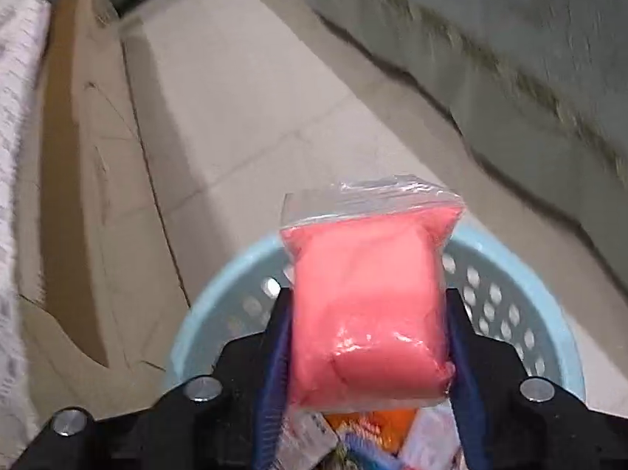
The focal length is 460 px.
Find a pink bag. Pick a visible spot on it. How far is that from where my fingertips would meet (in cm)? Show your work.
Where the fingertips would meet: pixel (376, 321), depth ~ 12.9 cm
Pink bag: pixel (367, 314), depth ~ 10.5 cm
Forward = object depth - fingertip depth = 10.5 - 12.9 = -2.4 cm
Right of the fingertips ~ -0.2 cm
Down from the fingertips ~ -0.9 cm
Distance = sqrt(forward**2 + right**2 + down**2) = sqrt((-2.4)**2 + (-0.2)**2 + (-0.9)**2) = 2.6 cm
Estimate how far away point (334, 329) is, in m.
0.103
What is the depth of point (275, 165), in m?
0.713
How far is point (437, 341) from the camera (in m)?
0.101
